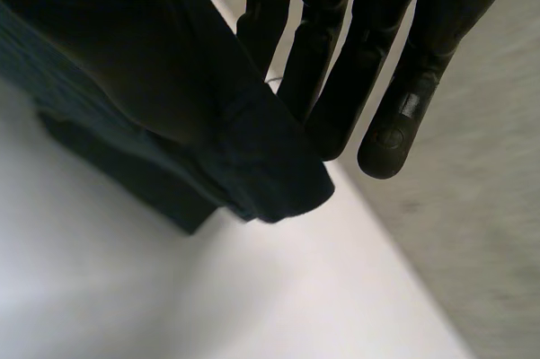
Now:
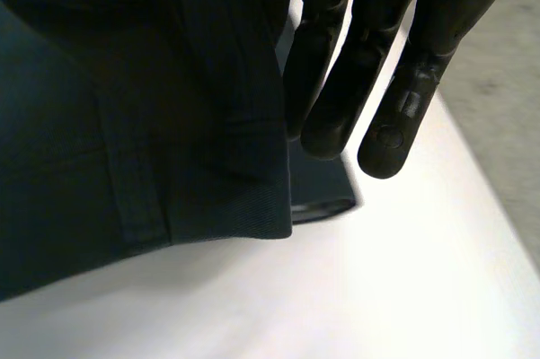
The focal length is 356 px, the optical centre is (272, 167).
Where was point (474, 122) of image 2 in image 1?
[406, 237]
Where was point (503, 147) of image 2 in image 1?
[435, 260]
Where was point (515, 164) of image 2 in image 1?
[448, 276]
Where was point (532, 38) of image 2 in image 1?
[437, 164]
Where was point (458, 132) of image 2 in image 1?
[394, 248]
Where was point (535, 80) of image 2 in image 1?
[447, 199]
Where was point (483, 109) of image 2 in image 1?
[411, 225]
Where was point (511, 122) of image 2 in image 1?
[437, 237]
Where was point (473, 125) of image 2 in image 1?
[406, 240]
